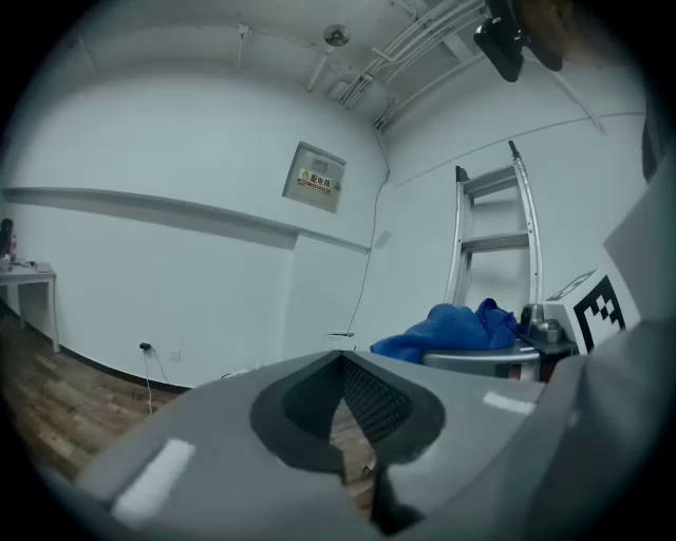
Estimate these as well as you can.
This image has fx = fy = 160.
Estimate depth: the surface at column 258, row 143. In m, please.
0.977 meters

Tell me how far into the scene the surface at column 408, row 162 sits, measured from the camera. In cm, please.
130.2 centimeters

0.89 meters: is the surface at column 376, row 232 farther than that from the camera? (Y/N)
Y

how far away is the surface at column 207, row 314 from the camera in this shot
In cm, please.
100.4 centimeters

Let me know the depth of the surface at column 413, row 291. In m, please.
1.145 meters

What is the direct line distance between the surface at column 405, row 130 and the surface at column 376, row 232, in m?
1.237 meters

